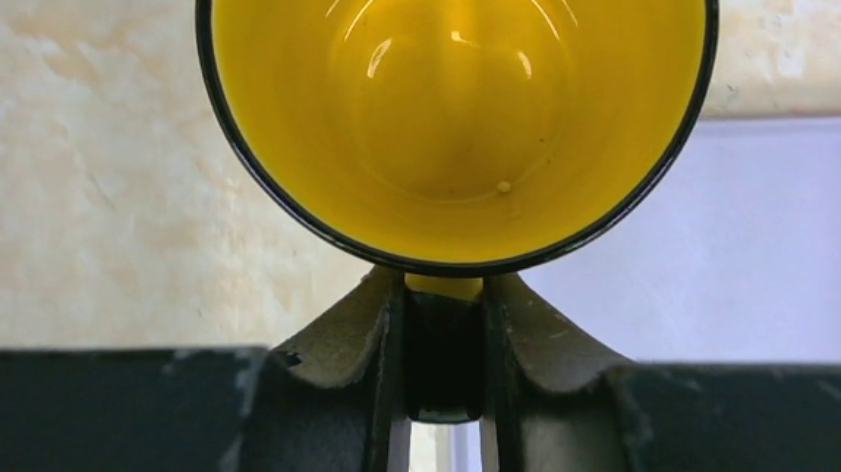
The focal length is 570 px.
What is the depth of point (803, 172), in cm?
25.7
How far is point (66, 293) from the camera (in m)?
0.264
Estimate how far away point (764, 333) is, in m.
0.260
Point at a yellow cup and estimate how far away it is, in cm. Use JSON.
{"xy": [457, 19], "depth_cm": 14.7}
